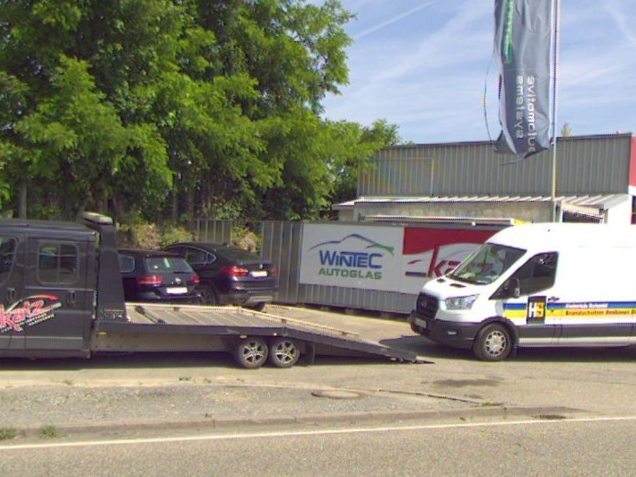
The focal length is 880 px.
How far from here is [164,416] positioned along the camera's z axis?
9.38m

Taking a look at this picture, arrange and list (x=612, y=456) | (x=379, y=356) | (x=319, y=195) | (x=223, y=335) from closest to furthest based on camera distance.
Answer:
(x=612, y=456), (x=223, y=335), (x=379, y=356), (x=319, y=195)

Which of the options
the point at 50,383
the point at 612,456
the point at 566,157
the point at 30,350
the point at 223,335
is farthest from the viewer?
the point at 566,157

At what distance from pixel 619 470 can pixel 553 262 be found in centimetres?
884

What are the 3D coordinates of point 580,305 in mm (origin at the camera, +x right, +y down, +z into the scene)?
(4804, 1194, 16492)

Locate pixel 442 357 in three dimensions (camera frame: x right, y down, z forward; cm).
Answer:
(215, 199, 1544)

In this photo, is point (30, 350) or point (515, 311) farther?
point (515, 311)

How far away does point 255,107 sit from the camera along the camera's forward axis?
28.2 meters

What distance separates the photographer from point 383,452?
8100mm

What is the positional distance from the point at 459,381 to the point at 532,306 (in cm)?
351

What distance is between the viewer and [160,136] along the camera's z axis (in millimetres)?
23137

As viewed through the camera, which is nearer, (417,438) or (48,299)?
(417,438)

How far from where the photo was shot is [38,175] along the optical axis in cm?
2179

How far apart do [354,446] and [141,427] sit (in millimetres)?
2336

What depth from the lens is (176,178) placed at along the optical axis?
25.4 meters

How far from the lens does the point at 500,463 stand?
7849 mm

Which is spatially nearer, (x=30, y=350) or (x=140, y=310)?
(x=30, y=350)

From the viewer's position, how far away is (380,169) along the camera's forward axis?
29.2 meters

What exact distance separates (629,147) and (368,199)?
7365mm

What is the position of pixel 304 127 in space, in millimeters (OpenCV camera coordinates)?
(-434, -3201, 27028)

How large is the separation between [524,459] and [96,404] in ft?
15.6

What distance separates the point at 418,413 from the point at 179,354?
195 inches

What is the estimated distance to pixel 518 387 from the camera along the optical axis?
13033 mm
